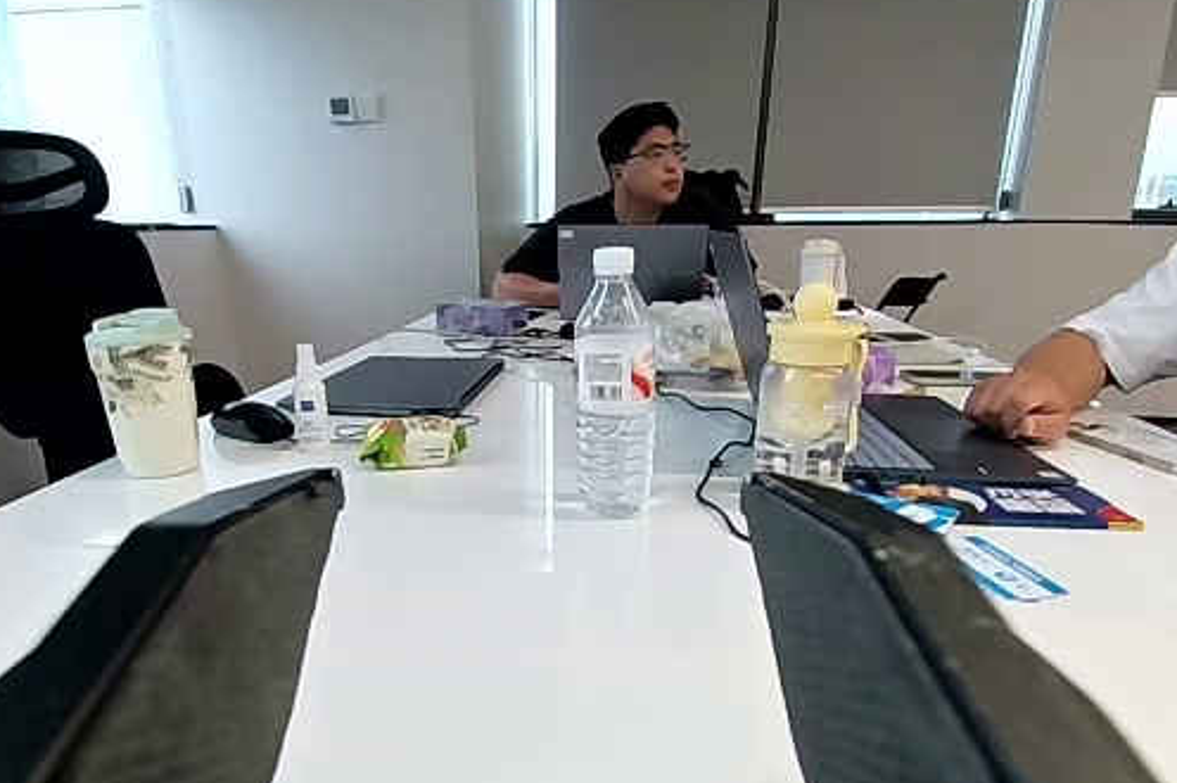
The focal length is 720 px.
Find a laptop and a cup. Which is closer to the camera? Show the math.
Laptop: pixel (914, 437), depth ≈ 79.7 cm
Cup: pixel (138, 349), depth ≈ 66.0 cm
Compare the depths: 66.0 < 79.7
Closer: cup
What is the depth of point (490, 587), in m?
0.50
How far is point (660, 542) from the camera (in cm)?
57.4
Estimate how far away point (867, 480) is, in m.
0.69
